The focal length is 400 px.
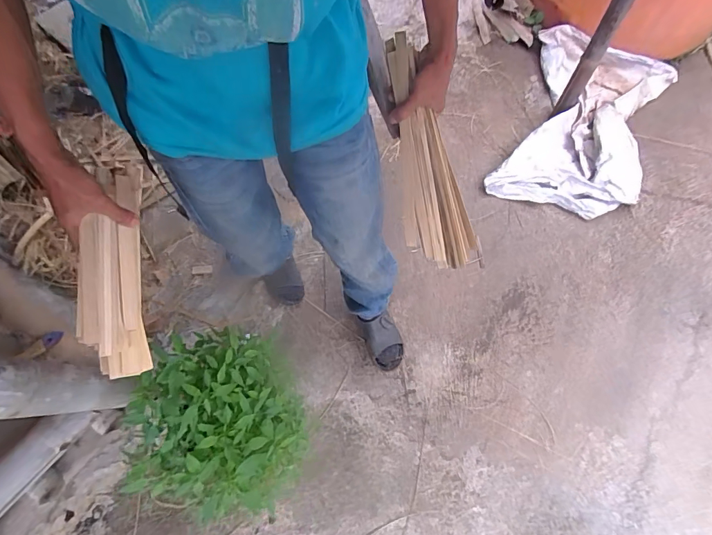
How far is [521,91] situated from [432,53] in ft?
3.950

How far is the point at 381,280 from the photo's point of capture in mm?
782

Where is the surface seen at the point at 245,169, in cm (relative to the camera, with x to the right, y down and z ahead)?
(-17.2, -15.2, 62.1)

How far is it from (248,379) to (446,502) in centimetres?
65.4

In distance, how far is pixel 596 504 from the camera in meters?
1.052

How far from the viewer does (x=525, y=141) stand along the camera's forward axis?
1457 mm

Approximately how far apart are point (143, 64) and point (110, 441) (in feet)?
3.163

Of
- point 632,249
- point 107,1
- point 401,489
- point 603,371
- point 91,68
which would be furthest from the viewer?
point 632,249

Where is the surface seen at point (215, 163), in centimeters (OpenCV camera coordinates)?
(-20.2, -14.9, 57.3)

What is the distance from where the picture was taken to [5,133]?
137.8 centimetres

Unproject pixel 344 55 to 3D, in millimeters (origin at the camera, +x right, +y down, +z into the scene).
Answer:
(-14, -260, 488)

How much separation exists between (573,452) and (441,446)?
36.4 cm

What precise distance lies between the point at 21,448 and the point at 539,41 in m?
2.068

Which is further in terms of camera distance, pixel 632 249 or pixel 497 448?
pixel 632 249

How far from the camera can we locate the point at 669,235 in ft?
4.485

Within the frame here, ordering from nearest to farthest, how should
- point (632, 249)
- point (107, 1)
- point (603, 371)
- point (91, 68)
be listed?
point (107, 1), point (91, 68), point (603, 371), point (632, 249)

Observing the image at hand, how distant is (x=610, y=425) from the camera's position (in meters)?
1.127

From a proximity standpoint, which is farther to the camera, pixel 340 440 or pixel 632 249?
pixel 632 249

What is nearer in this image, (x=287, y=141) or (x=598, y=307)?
(x=287, y=141)

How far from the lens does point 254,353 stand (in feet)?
2.726

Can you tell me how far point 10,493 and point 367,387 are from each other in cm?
83.2

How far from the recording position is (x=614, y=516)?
104.0 cm

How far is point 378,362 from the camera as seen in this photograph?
112.4 centimetres
